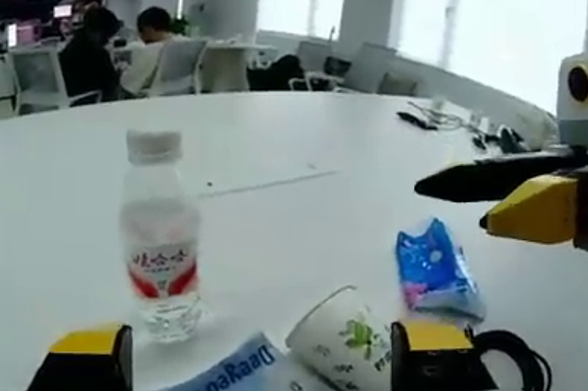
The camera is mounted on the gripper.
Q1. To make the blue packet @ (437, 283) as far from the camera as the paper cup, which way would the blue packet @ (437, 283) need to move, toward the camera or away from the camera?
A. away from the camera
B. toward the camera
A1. B

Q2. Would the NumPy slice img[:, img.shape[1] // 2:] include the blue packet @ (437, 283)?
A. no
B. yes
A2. B

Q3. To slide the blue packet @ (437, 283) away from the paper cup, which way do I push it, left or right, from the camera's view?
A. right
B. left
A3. A

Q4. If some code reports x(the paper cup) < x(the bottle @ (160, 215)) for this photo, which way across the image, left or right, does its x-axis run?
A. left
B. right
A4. A

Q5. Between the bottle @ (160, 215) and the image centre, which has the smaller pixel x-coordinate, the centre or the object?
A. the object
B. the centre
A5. A

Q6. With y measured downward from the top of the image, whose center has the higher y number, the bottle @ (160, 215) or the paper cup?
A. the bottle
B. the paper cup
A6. B

